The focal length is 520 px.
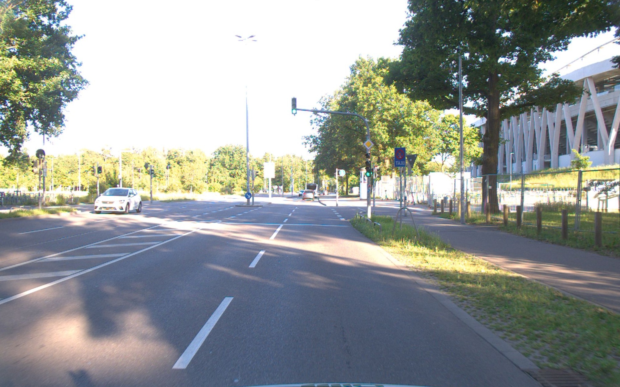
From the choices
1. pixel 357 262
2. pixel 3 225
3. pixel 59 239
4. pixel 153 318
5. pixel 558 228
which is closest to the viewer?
pixel 153 318

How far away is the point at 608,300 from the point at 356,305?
11.6ft

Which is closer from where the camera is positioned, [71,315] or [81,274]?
[71,315]

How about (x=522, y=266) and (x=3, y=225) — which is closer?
(x=522, y=266)

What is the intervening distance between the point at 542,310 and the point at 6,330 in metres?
6.25

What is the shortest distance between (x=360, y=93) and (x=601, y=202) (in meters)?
46.6

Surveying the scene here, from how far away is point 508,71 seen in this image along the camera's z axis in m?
23.8

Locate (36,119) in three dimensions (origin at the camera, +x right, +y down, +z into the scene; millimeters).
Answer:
(-16203, -3911, 30259)

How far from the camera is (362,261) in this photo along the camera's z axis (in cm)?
1169

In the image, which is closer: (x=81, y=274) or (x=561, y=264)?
(x=81, y=274)

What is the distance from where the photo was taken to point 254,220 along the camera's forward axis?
2582cm

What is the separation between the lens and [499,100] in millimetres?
25587

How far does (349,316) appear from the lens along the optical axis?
638 centimetres

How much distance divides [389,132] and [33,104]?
58.2m

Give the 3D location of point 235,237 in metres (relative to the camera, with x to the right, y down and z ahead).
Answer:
(-2.51, 1.43, 16.49)

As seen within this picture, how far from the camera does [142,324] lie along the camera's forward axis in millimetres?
5938

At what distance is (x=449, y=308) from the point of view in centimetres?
703

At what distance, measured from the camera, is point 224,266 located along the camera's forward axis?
415 inches

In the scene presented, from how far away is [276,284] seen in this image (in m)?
8.53

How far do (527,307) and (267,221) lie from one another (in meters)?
18.6

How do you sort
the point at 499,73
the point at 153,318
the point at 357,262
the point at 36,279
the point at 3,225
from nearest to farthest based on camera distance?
the point at 153,318 < the point at 36,279 < the point at 357,262 < the point at 3,225 < the point at 499,73

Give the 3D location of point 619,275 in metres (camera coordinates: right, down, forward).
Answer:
(5.39, 1.44, 9.24)

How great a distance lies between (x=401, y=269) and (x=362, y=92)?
215 ft
